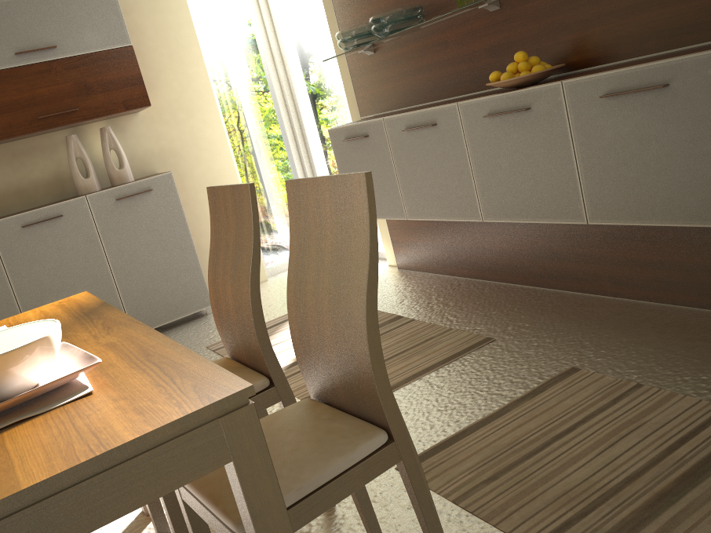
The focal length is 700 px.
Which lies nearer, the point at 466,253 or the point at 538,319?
the point at 538,319

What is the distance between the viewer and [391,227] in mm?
4628

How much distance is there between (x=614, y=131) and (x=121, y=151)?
10.6 feet

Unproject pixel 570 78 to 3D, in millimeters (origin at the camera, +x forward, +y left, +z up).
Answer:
(2623, -808, 707)

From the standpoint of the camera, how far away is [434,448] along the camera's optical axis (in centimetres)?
233

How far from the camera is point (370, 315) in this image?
1.47 m

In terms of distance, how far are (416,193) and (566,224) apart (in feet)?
2.57

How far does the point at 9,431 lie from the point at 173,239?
11.8 ft

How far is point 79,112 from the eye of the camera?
4301 mm

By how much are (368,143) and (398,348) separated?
1238mm

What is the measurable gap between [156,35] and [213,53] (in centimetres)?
47

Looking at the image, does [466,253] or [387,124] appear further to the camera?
[466,253]

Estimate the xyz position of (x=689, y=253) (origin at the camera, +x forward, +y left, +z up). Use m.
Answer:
(2.83, -1.35, 0.05)

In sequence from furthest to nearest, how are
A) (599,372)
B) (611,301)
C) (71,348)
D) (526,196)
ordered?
(611,301)
(526,196)
(599,372)
(71,348)

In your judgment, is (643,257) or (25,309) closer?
(643,257)

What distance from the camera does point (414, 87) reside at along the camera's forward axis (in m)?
3.93

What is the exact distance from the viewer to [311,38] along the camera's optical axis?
16.3 ft

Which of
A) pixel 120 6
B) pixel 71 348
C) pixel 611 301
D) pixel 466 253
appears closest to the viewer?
pixel 71 348

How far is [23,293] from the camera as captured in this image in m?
4.21

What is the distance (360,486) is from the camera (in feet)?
4.82

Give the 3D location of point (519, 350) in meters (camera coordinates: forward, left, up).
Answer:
(2.93, -0.69, -0.35)

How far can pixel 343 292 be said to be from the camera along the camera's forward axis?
153cm

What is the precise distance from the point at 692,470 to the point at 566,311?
4.57ft
